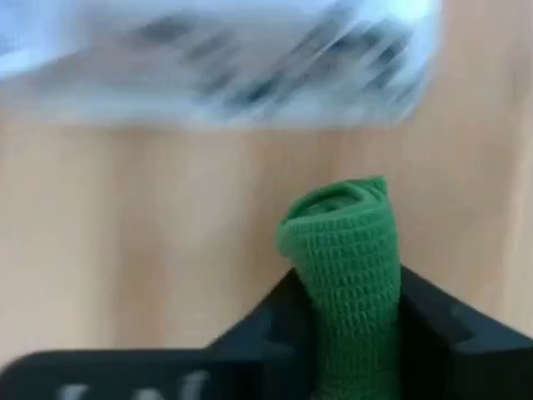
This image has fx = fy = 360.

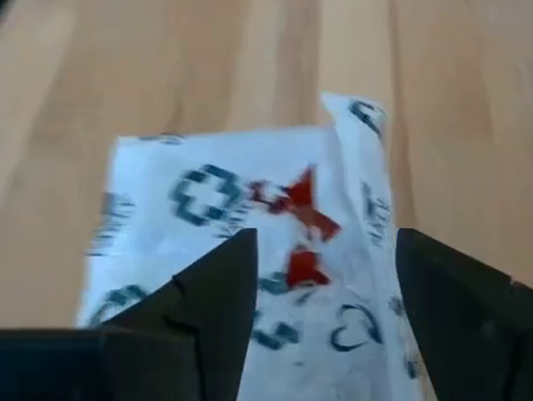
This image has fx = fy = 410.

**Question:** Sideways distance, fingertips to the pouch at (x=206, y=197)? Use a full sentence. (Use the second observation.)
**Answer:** The left/right displacement of the pouch at (x=206, y=197) relative to the tool tip is 0.038 meters left.

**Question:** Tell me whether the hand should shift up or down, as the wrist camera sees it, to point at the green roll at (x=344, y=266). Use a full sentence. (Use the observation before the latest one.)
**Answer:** Pointing the TCP at the green roll at (x=344, y=266) means moving it in the image up.

